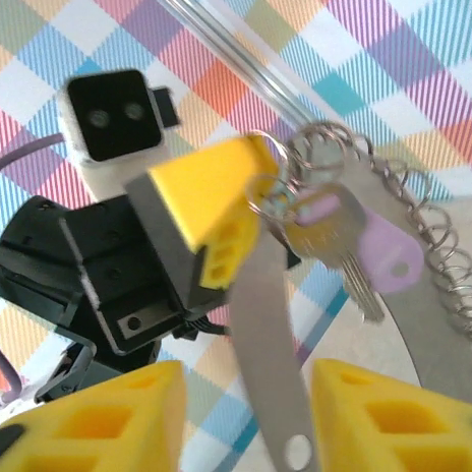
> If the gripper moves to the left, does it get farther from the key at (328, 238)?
yep
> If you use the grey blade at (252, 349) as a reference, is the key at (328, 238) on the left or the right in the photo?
right
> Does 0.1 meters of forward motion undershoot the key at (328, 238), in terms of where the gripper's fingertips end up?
nope
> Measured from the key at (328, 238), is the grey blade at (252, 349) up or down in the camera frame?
down
